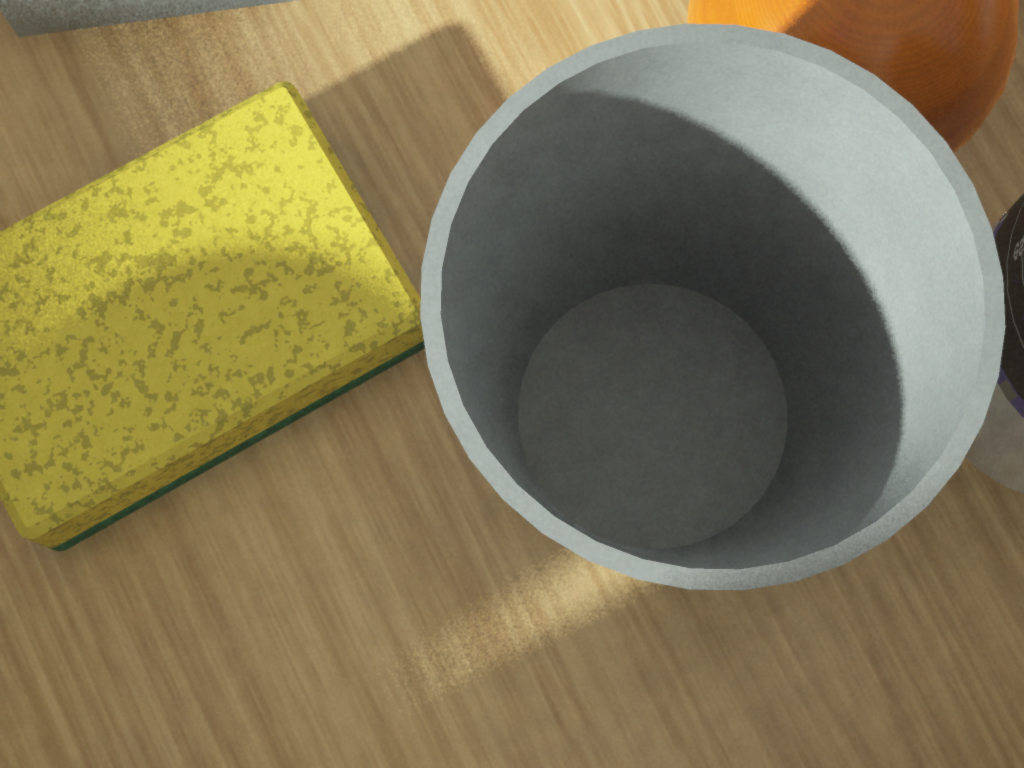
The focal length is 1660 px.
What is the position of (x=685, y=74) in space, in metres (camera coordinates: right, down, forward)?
(0.028, -0.049, 0.264)

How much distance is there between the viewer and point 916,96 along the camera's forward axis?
302mm

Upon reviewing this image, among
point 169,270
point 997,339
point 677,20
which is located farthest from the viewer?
point 677,20

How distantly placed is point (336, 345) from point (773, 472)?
0.09 m

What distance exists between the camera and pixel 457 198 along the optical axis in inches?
9.80

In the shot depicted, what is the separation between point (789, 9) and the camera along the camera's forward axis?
0.989 feet

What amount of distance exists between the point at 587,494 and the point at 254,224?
85mm

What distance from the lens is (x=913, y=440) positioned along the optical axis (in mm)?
259

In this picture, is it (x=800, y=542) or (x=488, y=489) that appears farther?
(x=488, y=489)

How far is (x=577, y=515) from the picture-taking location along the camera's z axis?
333 mm

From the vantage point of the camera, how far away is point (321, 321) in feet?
1.05

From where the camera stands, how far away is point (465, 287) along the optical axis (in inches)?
10.48

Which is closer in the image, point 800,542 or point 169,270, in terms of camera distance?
point 800,542

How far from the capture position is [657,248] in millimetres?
326

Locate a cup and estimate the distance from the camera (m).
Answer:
(712, 306), 0.342 m

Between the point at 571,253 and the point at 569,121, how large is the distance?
52 millimetres

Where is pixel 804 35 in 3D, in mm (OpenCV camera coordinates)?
(53, -63, 301)

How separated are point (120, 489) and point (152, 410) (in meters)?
0.02
